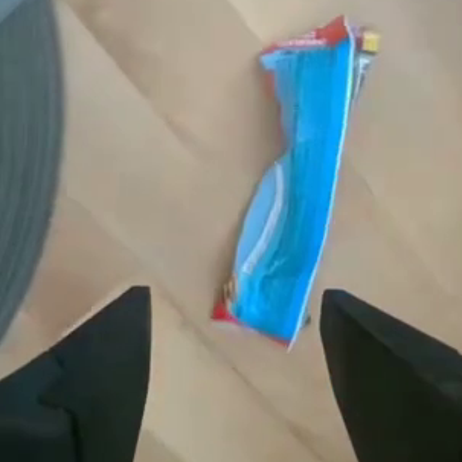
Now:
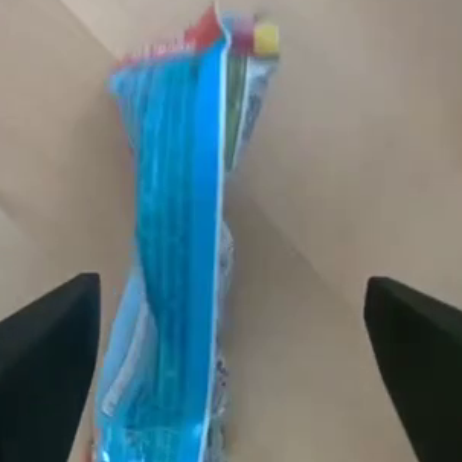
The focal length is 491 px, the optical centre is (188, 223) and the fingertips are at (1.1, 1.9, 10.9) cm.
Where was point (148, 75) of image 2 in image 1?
[299, 59]
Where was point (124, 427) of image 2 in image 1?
[260, 277]
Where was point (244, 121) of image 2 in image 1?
[356, 90]
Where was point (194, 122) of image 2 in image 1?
[329, 91]
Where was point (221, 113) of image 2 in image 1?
[348, 88]
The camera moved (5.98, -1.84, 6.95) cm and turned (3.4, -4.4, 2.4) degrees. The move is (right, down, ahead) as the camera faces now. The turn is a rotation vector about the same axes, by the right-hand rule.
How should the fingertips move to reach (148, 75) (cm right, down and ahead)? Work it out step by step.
Match in image 1: (299, 59)
Lens distortion: small
Without the rotation = (299, 59) rotated by (-3.4, 4.4, -2.4) degrees = (331, 83)
Shift in x = 331 - 148 = 183 px
Pixels from centre = 331 - 188 = 143 px
Depth = (focal length · move right - pixels from centre · move ahead) / shift = (491 · 5.98 - 143 · 6.95) / 183 = (2936.18 - 993.85) / 183 = 1942.33 / 183 = 10.6 cm
Right of the camera = (x - centre x) · depth / focal length = (148 - 188) · 10.6 / 491 = -0.9 cm
Down from the camera = (y - centre y) · depth / focal length = (75 - 223) · 10.6 / 491 = -3.2 cm
From the fingertips = (right, down, depth) - fingertips = (-0.9, -3.2, 10.6) - (1.1, 1.9, 10.9) = (-2.0, -5.1, -0.3) cm
Between the fingers? no
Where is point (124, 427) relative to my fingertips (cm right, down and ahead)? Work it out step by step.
Match in image 1: (260, 277)
Lens distortion: small
Without the rotation = (260, 277) rotated by (-3.4, 4.4, -2.4) degrees = (303, 304)
Shift in x = 303 - 124 = 179 px
Pixels from centre = 303 - 188 = 115 px
Depth = (focal length · move right - pixels from centre · move ahead) / shift = (491 · 5.98 - 115 · 6.95) / 179 = (2936.18 - 799.25) / 179 = 2136.93 / 179 = 11.9 cm
Right of the camera = (x - centre x) · depth / focal length = (124 - 188) · 11.9 / 491 = -1.6 cm
Down from the camera = (y - centre y) · depth / focal length = (427 - 223) · 11.9 / 491 = 4.9 cm
From the fingertips = (right, down, depth) - fingertips = (-1.6, 4.9, 11.9) - (1.1, 1.9, 10.9) = (-2.7, 3.0, 1.0) cm
Between the fingers? no
